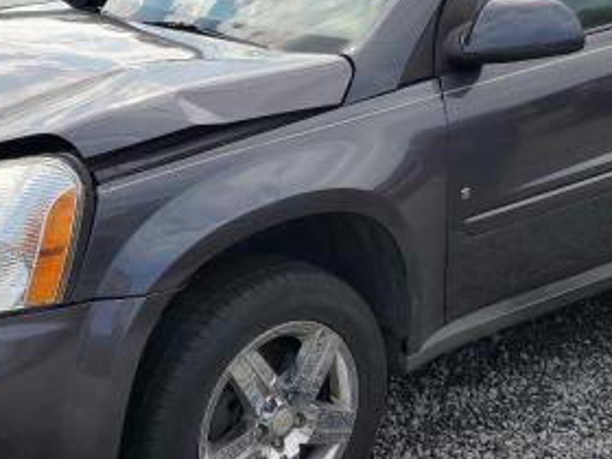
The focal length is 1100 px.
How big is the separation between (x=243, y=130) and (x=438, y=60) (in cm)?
66

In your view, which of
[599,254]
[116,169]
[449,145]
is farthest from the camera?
[599,254]

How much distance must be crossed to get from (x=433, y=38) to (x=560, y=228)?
0.76 m

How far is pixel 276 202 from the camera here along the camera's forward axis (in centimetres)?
263

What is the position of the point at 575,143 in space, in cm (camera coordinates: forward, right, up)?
(332, 82, 26)

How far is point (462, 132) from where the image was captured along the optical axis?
9.88 ft

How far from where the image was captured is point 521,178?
320cm

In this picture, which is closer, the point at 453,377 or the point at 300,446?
the point at 300,446

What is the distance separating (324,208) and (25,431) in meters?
0.88

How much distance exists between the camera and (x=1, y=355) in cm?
232

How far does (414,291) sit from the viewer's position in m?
3.01

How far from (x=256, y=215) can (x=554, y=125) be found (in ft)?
3.62

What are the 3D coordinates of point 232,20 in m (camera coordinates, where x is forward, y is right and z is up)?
(3.27, -0.22, 0.62)

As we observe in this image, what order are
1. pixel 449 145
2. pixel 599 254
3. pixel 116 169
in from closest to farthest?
pixel 116 169
pixel 449 145
pixel 599 254

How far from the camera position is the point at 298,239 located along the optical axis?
2.96 m

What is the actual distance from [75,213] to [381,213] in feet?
2.73

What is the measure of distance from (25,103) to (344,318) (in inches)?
37.4

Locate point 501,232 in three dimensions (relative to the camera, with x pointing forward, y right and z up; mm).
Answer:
(3193, 568, -9)

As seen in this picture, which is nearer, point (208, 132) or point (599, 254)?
point (208, 132)

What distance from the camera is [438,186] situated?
2.98 m

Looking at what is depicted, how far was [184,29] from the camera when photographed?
3332 millimetres

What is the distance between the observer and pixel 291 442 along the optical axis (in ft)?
9.28

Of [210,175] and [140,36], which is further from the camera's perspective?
[140,36]
